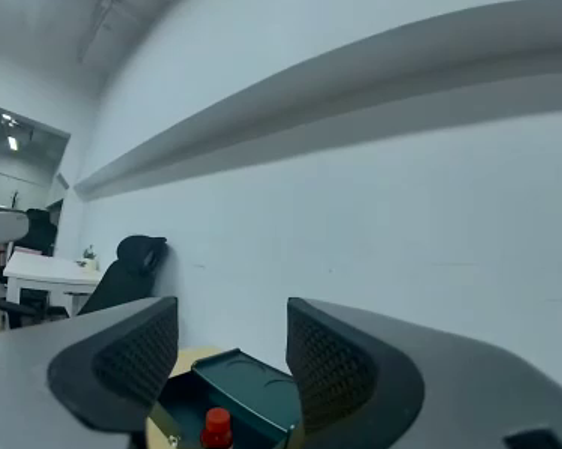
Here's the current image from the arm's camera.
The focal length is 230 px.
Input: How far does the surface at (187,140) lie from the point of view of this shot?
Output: The distance from the camera to the surface at (187,140) is 842 millimeters.
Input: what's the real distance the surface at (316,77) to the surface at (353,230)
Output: Between the surface at (316,77) and the surface at (353,230), the distance is 377 millimeters.
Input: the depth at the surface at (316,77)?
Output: The z-distance from the camera to the surface at (316,77) is 493 millimeters.
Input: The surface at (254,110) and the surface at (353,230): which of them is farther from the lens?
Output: As for the surface at (254,110) and the surface at (353,230), the farther away is the surface at (254,110).
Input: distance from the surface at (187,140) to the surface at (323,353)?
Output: Straight-line distance, the surface at (187,140) to the surface at (323,353): 942 millimeters.
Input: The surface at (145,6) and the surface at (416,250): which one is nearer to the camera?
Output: Comparing the surface at (145,6) and the surface at (416,250), the smaller distance from the camera belongs to the surface at (416,250).
